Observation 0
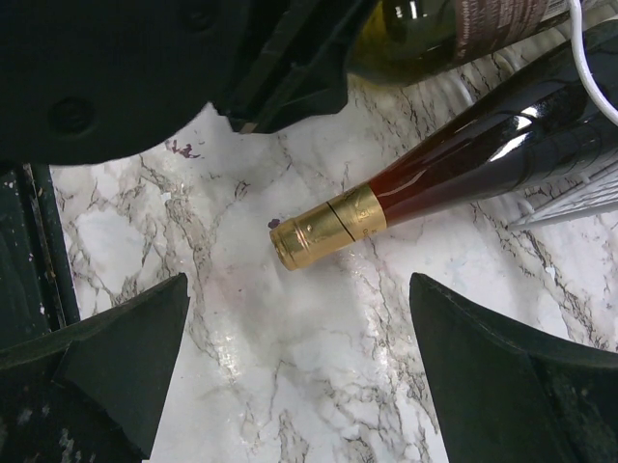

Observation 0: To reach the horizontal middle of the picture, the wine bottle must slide left.
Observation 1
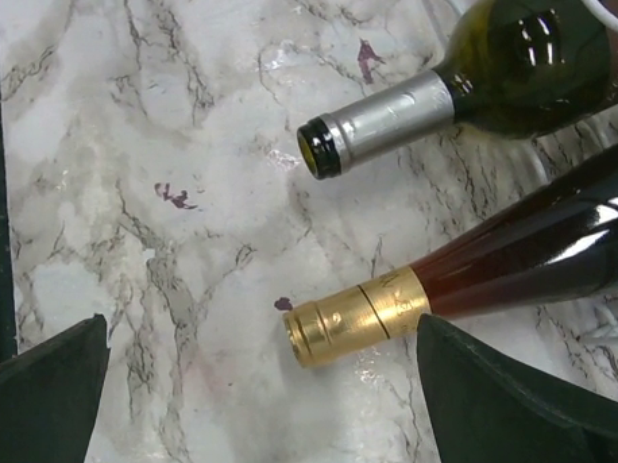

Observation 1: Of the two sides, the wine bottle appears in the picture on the right.
